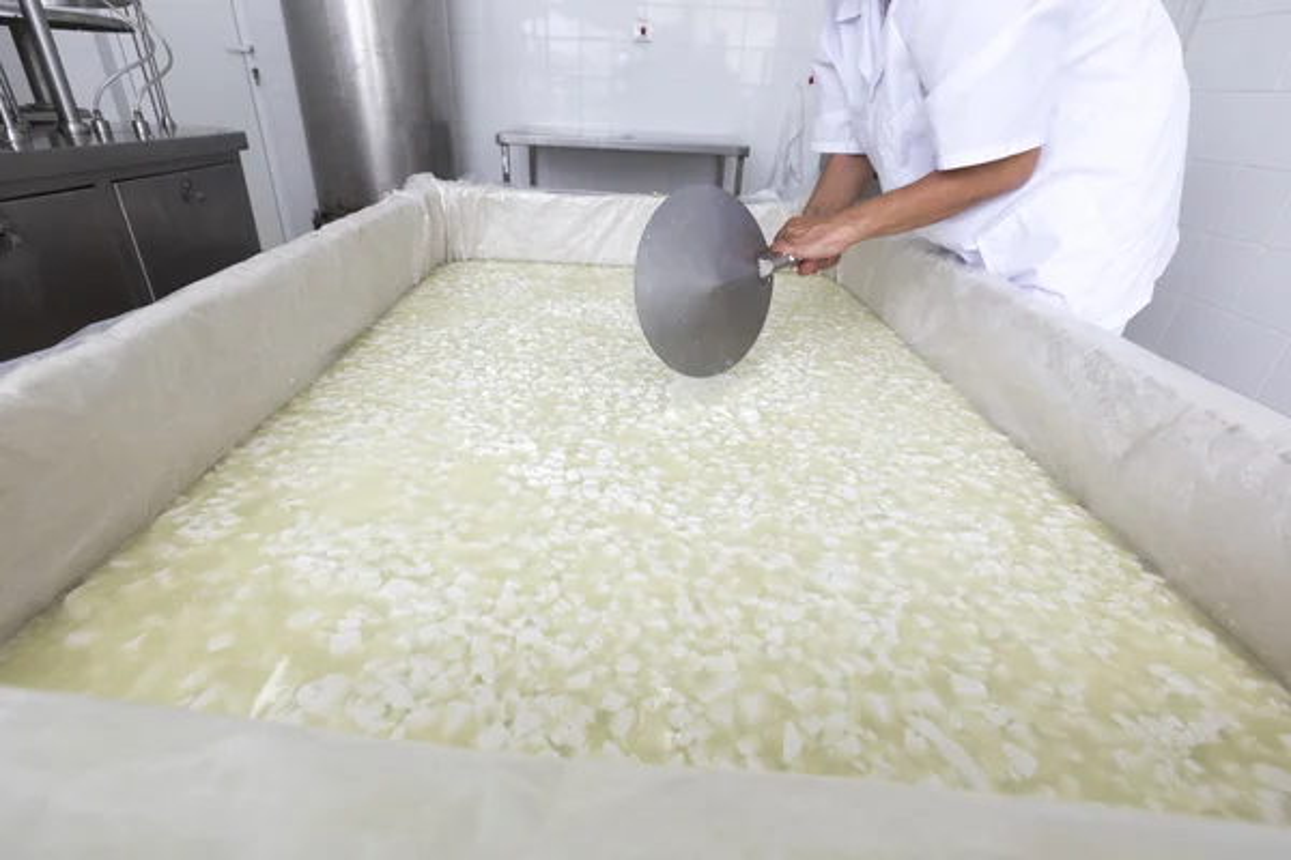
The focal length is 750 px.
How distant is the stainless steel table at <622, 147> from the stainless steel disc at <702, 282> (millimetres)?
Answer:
Approximately 2232 millimetres.
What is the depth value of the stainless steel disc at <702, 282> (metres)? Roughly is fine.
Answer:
Approximately 1.19 metres.
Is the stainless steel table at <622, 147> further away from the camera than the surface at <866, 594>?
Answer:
Yes.
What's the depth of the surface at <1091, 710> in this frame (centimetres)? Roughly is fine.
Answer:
Approximately 74 centimetres.
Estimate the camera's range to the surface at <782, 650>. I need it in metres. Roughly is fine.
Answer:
Approximately 0.77 metres.
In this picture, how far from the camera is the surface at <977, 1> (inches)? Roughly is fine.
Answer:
Approximately 45 inches.
